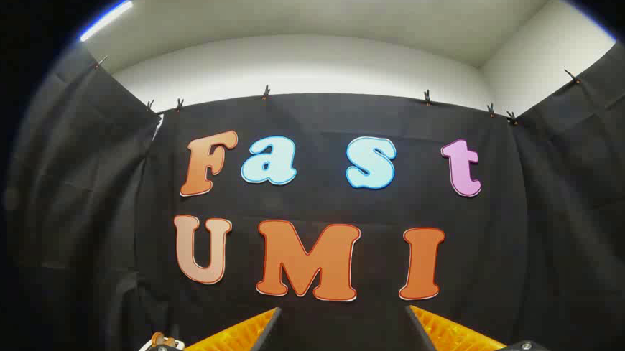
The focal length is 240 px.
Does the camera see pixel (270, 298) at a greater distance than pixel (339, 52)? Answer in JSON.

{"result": false}

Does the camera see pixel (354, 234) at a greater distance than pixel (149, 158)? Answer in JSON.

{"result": false}

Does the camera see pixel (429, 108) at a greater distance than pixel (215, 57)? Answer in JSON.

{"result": false}

